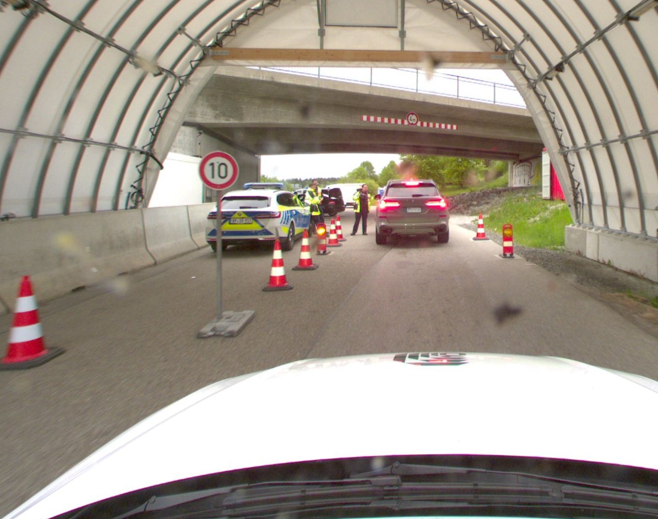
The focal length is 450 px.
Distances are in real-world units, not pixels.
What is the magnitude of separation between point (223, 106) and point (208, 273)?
522 inches

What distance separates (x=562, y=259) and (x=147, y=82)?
30.2ft

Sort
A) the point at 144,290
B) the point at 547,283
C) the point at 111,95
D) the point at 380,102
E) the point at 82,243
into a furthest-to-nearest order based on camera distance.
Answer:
the point at 380,102, the point at 111,95, the point at 82,243, the point at 144,290, the point at 547,283

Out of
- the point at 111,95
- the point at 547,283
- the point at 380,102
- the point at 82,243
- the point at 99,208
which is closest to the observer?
the point at 547,283

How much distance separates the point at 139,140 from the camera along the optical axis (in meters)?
10.5

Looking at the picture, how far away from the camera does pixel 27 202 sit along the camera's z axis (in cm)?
832

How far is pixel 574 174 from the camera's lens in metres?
9.62

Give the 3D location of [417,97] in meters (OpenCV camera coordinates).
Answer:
(4.38, -7.78, 20.55)

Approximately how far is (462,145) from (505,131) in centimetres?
519

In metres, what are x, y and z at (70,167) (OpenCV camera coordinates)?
(-4.44, -1.70, 8.93)

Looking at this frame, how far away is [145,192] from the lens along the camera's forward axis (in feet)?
37.2

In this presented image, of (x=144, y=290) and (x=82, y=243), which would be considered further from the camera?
(x=82, y=243)

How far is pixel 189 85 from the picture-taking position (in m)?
10.8

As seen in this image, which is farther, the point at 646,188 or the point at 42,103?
the point at 42,103

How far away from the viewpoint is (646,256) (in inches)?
262

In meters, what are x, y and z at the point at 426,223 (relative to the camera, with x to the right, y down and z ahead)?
(2.51, -0.86, 11.02)

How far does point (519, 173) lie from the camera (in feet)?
124

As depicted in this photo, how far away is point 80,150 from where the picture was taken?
889 centimetres

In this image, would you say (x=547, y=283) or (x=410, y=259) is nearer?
(x=547, y=283)

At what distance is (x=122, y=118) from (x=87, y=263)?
9.92 feet

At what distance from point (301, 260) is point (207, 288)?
1944 mm

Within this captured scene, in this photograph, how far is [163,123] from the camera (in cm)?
1097

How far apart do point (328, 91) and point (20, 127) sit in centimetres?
1398
